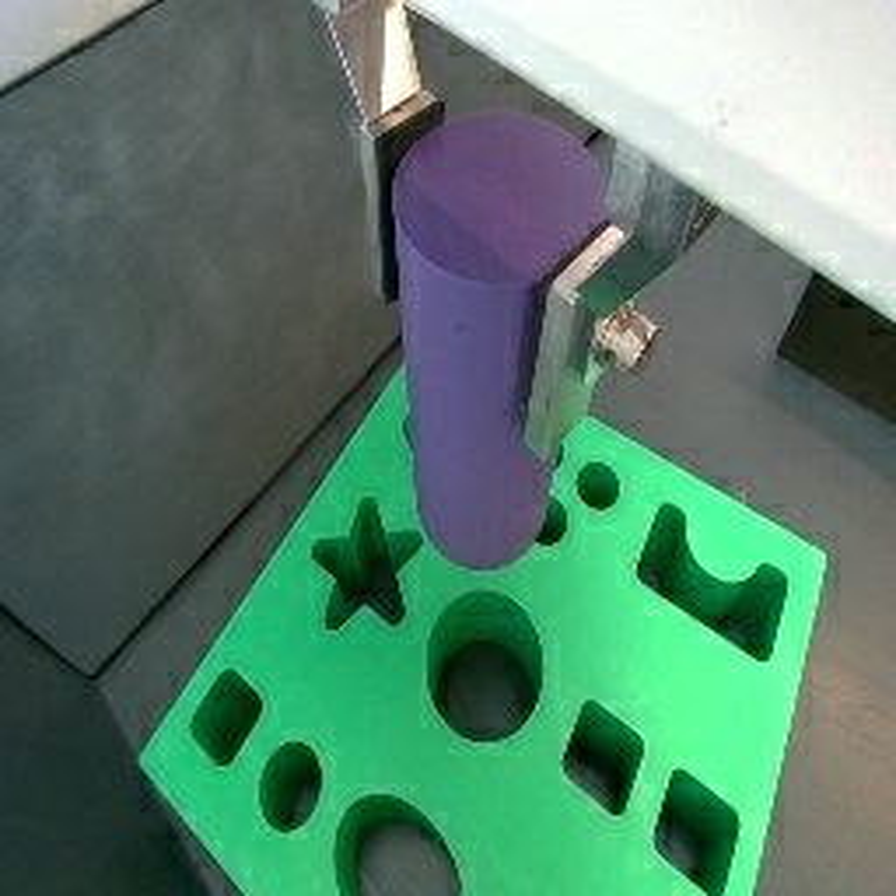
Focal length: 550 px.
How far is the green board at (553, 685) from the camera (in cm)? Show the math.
True span: about 24.5 cm
Edge pixels: (237, 615), (784, 737)
Apparent span = sqrt((784 - 237)^2 + (737 - 615)^2) = 560 px
Depth = focal length * true span / apparent span = 550 * 24.5 / 560 = 24.1 cm
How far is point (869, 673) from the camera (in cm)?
27.8
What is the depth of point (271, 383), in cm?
35.4
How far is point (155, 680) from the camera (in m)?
0.305
